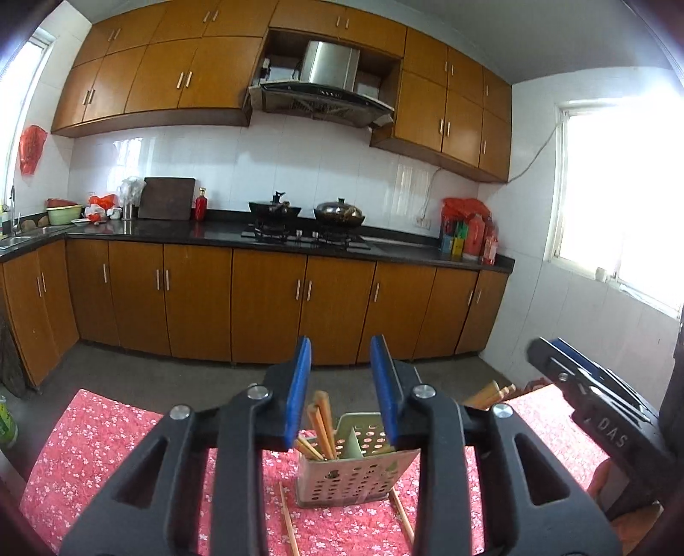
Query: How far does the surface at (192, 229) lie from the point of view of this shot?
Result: Roughly 1.32 m.
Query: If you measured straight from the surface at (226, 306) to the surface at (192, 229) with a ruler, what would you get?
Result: 0.50 m
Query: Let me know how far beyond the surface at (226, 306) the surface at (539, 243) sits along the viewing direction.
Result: Just about 0.22 m.
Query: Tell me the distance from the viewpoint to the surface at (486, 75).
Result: Estimated at 1.43 m.
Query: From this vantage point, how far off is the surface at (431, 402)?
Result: 0.07 m.
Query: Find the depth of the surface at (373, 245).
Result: Estimated at 1.68 m.
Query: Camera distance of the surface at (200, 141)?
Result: Around 1.46 m.
